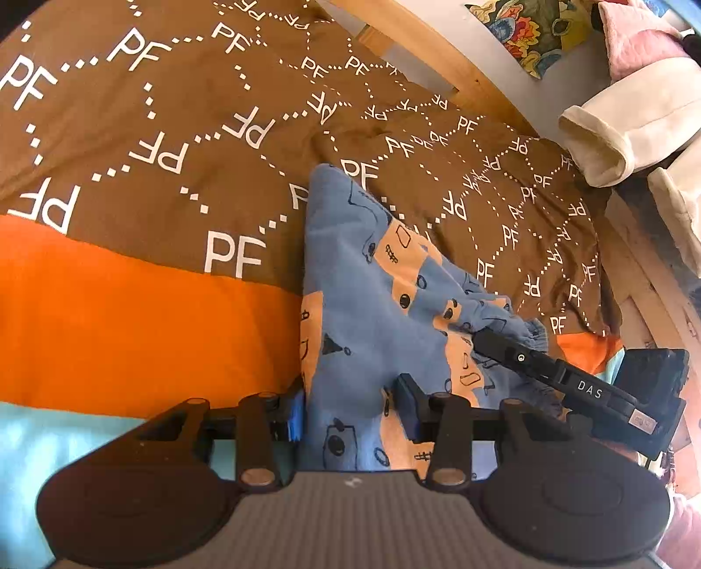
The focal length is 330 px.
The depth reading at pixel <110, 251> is 9.8 cm.
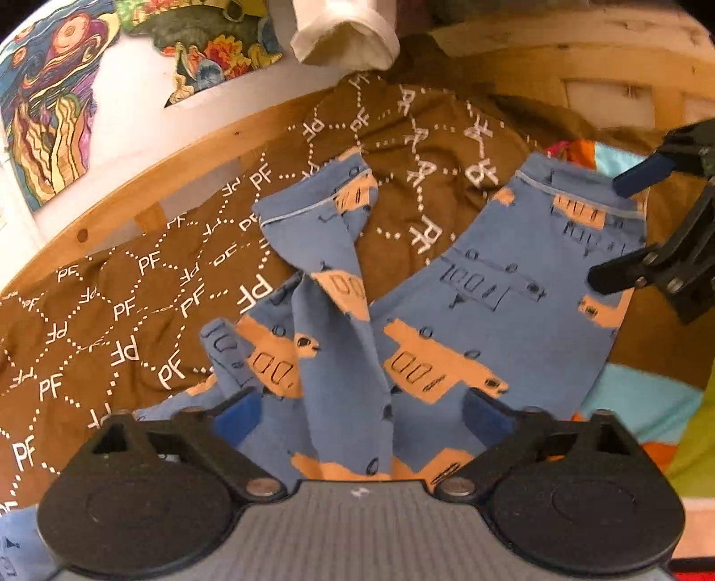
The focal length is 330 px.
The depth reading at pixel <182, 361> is 23.4 cm.
